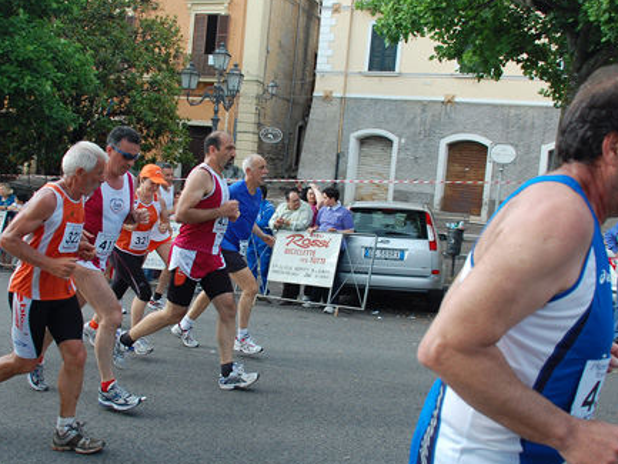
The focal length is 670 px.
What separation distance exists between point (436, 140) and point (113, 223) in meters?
20.8

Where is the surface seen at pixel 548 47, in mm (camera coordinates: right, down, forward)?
(4536, -3496, 12967)

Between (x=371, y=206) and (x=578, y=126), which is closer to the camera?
(x=578, y=126)

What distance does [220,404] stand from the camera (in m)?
5.30

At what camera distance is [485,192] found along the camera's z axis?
79.4 feet

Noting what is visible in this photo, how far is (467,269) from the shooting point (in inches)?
65.3

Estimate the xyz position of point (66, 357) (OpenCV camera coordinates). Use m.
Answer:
(-1.51, 0.78, 4.05)

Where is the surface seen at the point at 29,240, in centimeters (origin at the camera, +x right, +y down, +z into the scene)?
(-182, 6, 422)

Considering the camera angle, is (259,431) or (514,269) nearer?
(514,269)

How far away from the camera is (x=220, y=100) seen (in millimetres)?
16323

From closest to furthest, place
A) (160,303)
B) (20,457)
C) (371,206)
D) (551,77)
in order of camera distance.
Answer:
1. (20,457)
2. (160,303)
3. (371,206)
4. (551,77)

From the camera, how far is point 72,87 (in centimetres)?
1962

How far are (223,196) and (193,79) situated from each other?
11.0 meters

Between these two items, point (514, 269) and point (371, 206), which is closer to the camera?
point (514, 269)

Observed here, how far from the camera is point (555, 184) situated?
61.3 inches

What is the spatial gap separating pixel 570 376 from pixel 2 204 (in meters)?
13.6

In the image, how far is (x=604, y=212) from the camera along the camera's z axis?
5.50 feet

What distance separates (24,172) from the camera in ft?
94.8

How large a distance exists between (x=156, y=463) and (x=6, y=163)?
71.0 feet

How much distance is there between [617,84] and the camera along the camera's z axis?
5.31 ft

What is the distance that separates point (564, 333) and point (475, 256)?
0.84 ft

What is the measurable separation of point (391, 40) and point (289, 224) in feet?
14.9

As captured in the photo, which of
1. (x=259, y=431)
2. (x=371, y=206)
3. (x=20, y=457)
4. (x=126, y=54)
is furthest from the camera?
(x=126, y=54)
